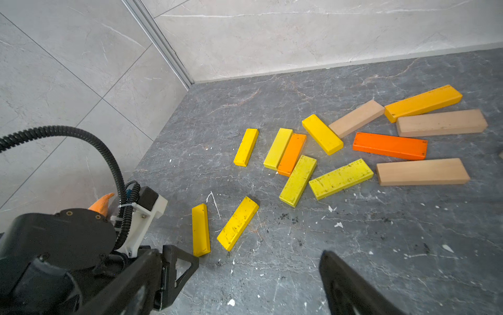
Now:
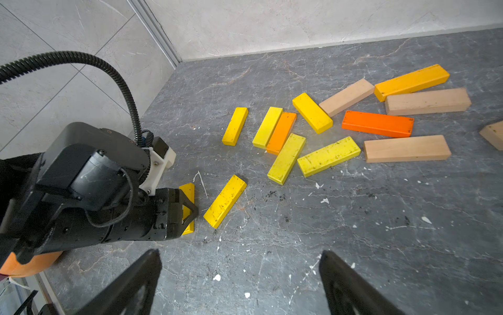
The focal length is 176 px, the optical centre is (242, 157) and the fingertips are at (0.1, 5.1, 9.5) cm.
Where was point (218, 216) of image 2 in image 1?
[231, 238]
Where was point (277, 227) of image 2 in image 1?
[291, 251]
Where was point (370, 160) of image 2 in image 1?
[384, 183]
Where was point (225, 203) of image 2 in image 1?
[238, 225]
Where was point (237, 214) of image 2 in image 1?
[250, 236]
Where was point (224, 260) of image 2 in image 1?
[238, 284]
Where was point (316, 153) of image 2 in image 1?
[328, 176]
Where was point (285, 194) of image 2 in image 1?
[298, 217]
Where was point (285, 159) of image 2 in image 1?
[297, 181]
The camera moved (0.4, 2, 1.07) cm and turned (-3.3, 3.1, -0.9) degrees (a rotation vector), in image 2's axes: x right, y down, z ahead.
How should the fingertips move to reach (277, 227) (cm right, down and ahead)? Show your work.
Same point in image 1: (291, 251)
Lens distortion: small, but non-square pixels can throw off triangulation
Depth by eye ≈ 27.2 cm
Right of the camera ≈ 5.5 cm
Down from the camera ≈ 10.0 cm
From the fingertips = (right, down, depth) - fingertips = (5.5, 10.0, 27.2) - (0.1, 5.1, 9.5) = (5.4, 4.9, 17.7) cm
Between the fingers? no
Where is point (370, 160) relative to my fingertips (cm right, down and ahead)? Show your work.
Same point in image 1: (384, 183)
Lens distortion: small, but non-square pixels can throw off triangulation
Depth by eye ≈ 26.1 cm
Right of the camera = (x - centre x) * depth / focal length = (370 - 242) * 26.1 / 176 = 19.0 cm
Down from the camera = (y - centre y) * depth / focal length = (160 - 157) * 26.1 / 176 = 0.4 cm
From the fingertips = (right, down, depth) - fingertips = (19.0, 0.4, 26.1) - (0.1, 5.1, 9.5) = (18.9, -4.7, 16.6) cm
Between the fingers? no
